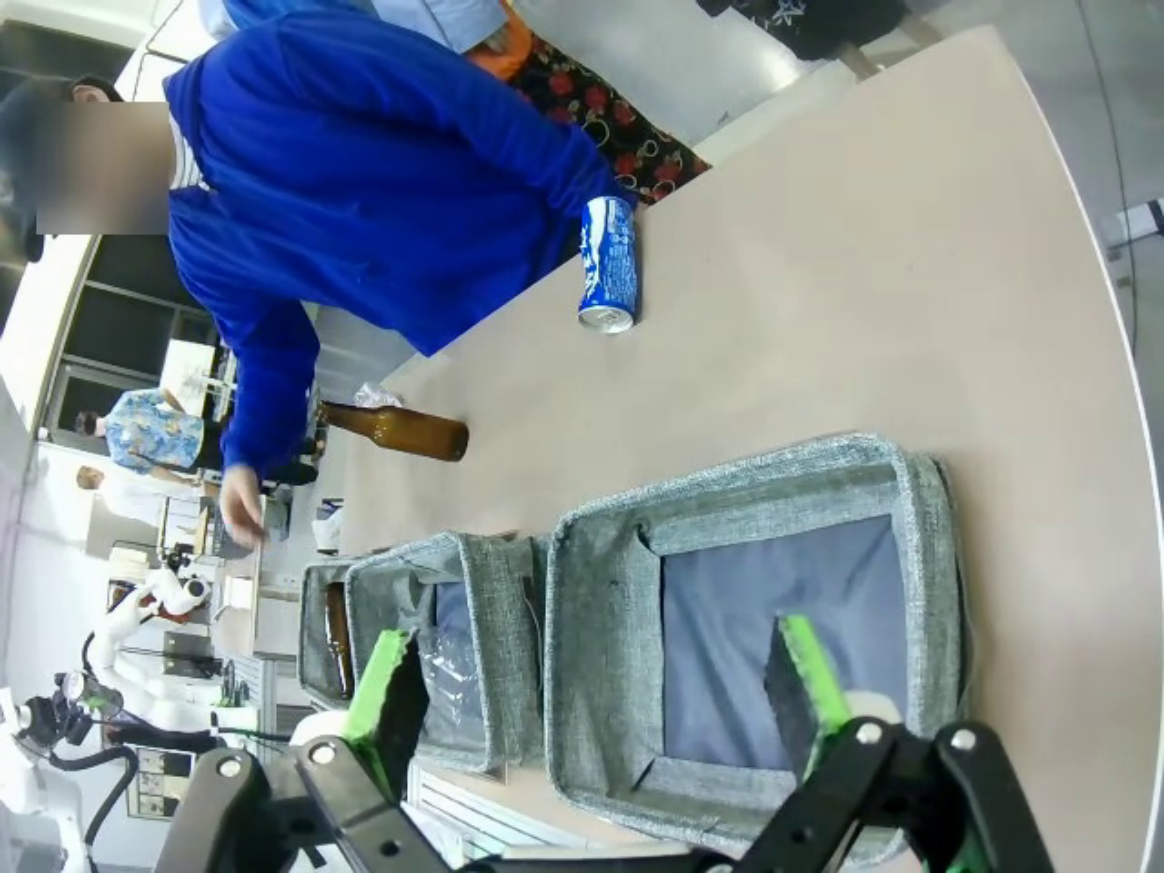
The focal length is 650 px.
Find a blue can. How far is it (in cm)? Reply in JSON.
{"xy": [612, 262], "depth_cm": 58.7}
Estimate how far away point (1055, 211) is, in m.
0.305
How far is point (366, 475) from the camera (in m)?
1.104
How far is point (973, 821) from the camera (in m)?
0.070
